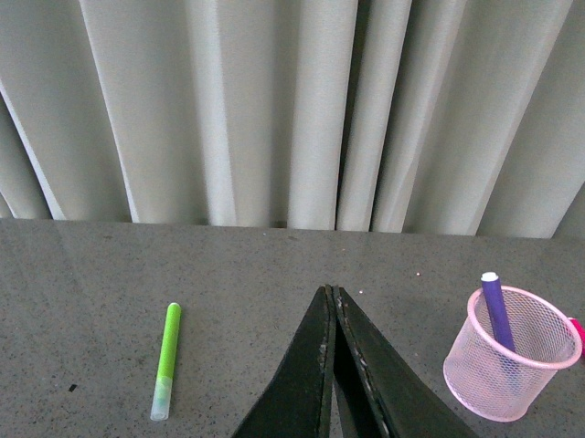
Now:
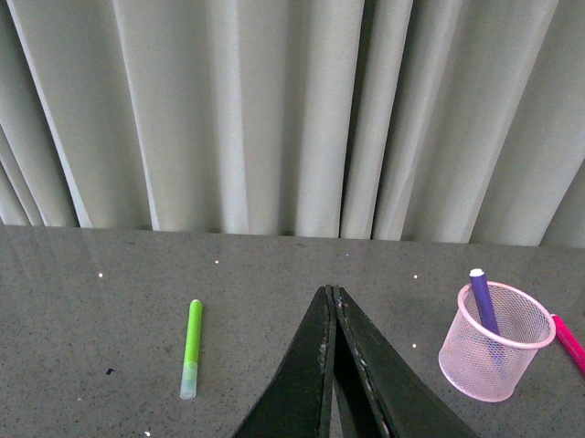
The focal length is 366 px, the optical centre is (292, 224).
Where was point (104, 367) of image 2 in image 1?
[67, 382]
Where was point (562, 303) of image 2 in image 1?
[579, 303]
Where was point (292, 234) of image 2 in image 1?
[284, 225]
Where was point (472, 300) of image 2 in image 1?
[483, 307]
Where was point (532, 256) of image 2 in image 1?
[545, 250]
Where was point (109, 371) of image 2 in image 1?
[72, 388]
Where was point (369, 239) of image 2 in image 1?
[368, 231]
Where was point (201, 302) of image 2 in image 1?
[180, 305]
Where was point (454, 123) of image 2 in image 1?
[463, 104]
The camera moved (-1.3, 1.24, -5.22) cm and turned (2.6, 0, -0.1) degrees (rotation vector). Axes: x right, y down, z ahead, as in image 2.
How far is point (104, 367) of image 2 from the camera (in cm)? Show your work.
Same point in image 1: (67, 382)
Lens distortion: small
Without the rotation = (67, 382) rotated by (-2.6, 0, 0.1) degrees = (62, 402)
Disparity in x = 62 − 104 = -42 px
Pixels from centre = 62 − 292 = -230 px
Depth = (focal length × move right − pixels from centre × move ahead) / disparity = (366 × (-1.3) − (-230) × (-5.22)) / (-42) = (-475.8 − 1200.6) / (-42) = -1676.4 / (-42) = 39.9 cm
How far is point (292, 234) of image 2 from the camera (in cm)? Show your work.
Same point in image 1: (284, 225)
Lens distortion: small
Without the rotation = (284, 225) rotated by (-2.6, 0, 0.1) degrees = (284, 242)
Disparity in x = 284 − 292 = -8 px, too small to triangulate
Depth by eye ≈ 68.0 cm
